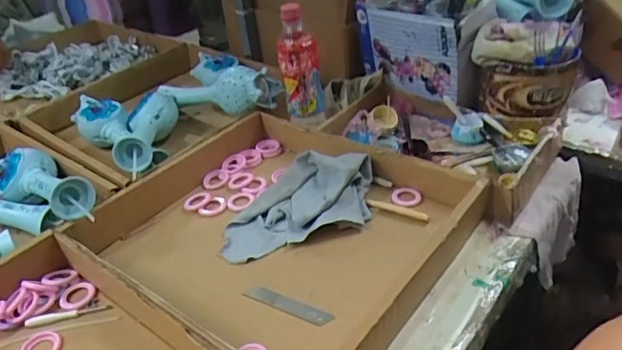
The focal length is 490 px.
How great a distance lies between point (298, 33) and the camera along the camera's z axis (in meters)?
0.711

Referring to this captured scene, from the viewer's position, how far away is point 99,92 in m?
0.903

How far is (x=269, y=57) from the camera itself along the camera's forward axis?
1035mm

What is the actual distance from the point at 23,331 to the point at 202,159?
1.000 ft

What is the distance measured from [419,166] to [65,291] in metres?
0.431

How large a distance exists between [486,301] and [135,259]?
0.394m

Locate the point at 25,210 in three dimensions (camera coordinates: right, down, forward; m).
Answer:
(-0.357, 0.044, 0.612)

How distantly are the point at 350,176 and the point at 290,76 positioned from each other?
196mm

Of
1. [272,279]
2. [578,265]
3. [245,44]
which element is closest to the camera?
[272,279]

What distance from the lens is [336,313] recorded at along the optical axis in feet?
1.583

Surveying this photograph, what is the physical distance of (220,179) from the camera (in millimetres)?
698

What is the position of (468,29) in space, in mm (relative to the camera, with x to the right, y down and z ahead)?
(227, -209, 705)

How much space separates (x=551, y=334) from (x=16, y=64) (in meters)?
1.178

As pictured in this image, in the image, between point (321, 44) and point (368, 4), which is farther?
point (321, 44)

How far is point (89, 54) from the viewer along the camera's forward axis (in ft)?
3.445

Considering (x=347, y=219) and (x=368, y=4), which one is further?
(x=368, y=4)

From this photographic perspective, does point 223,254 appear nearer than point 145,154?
Yes

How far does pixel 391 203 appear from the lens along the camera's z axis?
618mm

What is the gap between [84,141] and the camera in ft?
2.597

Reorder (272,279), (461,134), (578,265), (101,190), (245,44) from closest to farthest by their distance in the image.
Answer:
(272,279) < (101,190) < (461,134) < (578,265) < (245,44)

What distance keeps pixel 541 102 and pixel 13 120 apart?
831mm

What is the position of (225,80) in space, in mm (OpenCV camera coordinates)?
(-133, -146, 762)

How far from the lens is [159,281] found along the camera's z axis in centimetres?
54.9
